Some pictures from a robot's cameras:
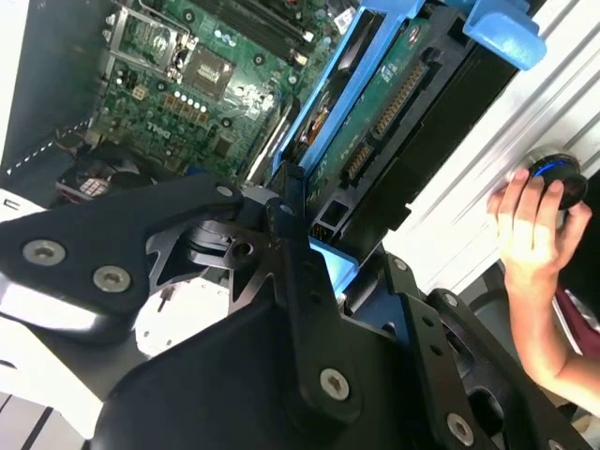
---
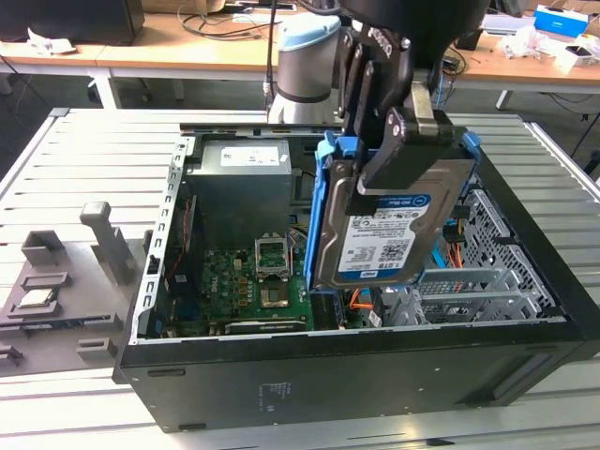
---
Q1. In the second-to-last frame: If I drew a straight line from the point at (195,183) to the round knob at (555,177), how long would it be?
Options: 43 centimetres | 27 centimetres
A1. 43 centimetres

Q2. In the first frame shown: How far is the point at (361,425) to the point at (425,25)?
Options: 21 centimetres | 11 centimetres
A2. 11 centimetres

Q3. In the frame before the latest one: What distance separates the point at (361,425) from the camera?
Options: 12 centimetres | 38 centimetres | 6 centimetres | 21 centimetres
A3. 6 centimetres

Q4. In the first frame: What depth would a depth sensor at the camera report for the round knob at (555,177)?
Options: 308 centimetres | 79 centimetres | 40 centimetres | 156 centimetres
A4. 40 centimetres

